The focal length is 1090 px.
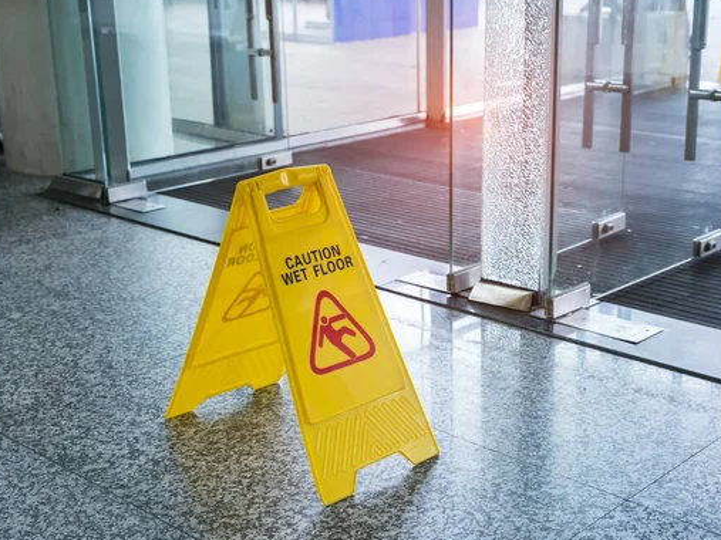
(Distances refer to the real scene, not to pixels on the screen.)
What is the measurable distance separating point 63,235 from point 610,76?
2722 millimetres

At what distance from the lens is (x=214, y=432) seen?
10.5 ft

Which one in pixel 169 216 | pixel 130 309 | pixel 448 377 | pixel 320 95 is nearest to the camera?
pixel 448 377

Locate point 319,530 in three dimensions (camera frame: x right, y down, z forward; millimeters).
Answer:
(-100, 633, 2653)

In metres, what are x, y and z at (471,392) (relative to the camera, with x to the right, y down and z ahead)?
(0.35, 0.39, 3.42)

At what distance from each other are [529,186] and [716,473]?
4.78 ft

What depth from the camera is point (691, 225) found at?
4.76 meters

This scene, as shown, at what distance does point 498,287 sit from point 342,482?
1.59 m

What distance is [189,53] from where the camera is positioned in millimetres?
6397

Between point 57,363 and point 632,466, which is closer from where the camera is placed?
point 632,466

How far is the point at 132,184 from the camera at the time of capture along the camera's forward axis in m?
5.97

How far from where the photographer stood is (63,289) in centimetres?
451

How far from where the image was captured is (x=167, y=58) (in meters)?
6.30

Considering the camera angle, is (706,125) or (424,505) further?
(706,125)

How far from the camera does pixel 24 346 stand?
3.90 meters

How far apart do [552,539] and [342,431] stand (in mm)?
608

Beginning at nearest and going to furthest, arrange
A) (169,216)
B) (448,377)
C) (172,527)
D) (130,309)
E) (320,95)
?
1. (172,527)
2. (448,377)
3. (130,309)
4. (169,216)
5. (320,95)

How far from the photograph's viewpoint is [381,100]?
25.7ft

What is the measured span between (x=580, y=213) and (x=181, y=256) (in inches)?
71.8

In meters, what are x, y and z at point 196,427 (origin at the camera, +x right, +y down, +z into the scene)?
(-0.48, 0.46, 3.24)

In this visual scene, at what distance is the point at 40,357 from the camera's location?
3799mm

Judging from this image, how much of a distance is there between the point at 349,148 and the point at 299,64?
25.5 inches

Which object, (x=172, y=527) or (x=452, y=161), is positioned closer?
(x=172, y=527)
